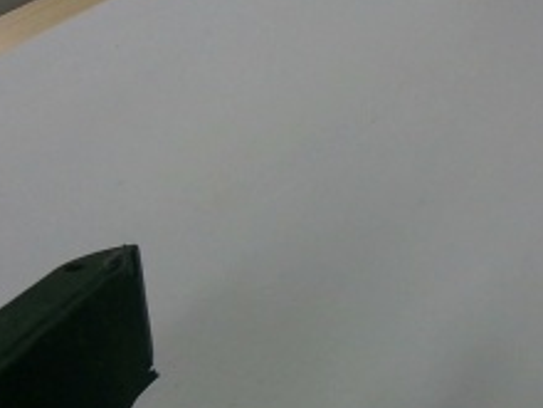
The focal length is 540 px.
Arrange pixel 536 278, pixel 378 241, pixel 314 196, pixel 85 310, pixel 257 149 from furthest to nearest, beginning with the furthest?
pixel 257 149, pixel 314 196, pixel 378 241, pixel 536 278, pixel 85 310

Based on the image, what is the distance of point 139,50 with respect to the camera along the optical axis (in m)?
0.334

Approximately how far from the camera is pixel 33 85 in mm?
330

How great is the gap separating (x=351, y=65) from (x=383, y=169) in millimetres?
79

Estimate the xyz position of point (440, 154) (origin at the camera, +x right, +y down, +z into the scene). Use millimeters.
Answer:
(75, -22, 229)

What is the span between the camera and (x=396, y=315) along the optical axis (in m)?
0.184

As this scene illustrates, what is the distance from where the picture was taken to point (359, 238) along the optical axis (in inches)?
8.23

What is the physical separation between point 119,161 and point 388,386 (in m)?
0.168

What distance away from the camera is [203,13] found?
34.8 cm

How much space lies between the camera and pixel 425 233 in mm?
203

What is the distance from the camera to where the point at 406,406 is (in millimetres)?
163

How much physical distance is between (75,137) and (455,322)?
209 mm

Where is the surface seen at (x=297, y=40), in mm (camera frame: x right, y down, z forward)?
(16, -92, 309)

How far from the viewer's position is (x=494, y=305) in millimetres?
177

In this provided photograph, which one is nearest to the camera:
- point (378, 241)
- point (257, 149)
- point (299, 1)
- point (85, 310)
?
point (85, 310)

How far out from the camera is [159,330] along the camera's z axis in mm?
202

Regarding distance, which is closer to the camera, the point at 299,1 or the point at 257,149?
the point at 257,149

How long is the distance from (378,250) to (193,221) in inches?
3.15

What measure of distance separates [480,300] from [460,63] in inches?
5.53

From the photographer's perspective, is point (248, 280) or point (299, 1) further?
point (299, 1)

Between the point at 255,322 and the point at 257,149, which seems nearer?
the point at 255,322

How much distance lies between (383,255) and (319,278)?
0.085ft

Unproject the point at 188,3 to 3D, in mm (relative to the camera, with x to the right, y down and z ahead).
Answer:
(-50, -127, 360)
